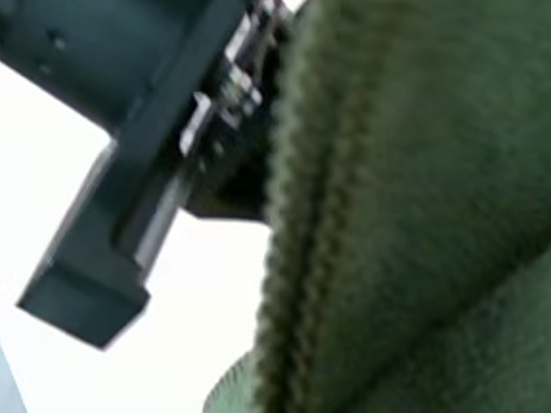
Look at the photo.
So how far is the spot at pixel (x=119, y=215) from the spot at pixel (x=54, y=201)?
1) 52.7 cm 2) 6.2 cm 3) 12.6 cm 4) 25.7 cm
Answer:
4) 25.7 cm
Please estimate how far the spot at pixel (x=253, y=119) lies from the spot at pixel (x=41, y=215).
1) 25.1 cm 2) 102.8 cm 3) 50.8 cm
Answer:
1) 25.1 cm
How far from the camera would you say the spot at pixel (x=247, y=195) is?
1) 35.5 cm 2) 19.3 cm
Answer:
2) 19.3 cm
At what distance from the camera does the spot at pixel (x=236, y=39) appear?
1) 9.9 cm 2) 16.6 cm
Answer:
2) 16.6 cm
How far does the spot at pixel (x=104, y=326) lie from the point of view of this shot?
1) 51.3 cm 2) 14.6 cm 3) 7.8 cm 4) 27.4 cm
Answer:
2) 14.6 cm
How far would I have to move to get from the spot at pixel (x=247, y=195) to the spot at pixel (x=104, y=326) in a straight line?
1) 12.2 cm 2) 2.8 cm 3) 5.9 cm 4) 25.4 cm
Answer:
3) 5.9 cm
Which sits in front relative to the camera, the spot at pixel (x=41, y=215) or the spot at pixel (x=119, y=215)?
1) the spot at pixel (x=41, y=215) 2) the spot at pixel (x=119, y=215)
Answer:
2) the spot at pixel (x=119, y=215)
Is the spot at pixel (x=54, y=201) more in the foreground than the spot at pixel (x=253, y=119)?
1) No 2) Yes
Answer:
1) No
